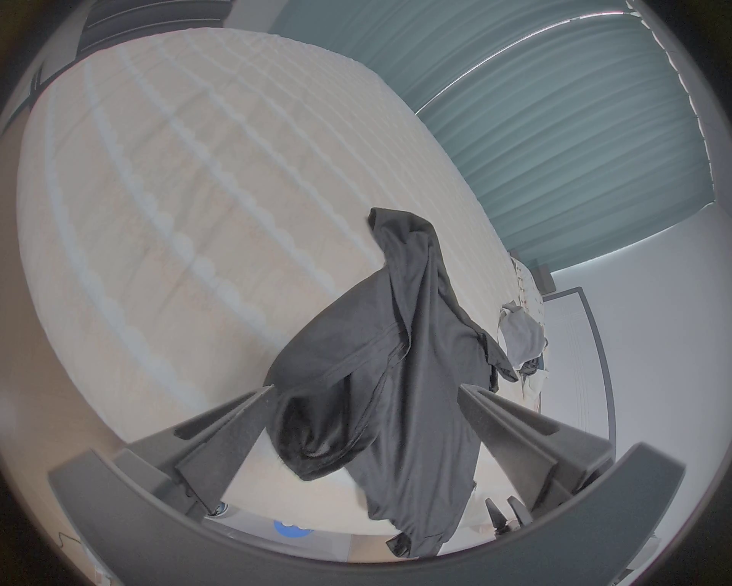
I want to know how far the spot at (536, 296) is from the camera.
around 41 inches
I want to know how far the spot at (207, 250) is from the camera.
around 5 inches
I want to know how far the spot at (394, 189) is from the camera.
around 14 inches
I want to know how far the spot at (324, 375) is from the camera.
around 6 inches
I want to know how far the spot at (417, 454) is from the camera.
around 8 inches
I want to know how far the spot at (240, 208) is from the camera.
around 6 inches
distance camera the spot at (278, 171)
around 8 inches
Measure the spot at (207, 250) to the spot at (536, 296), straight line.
around 60 inches
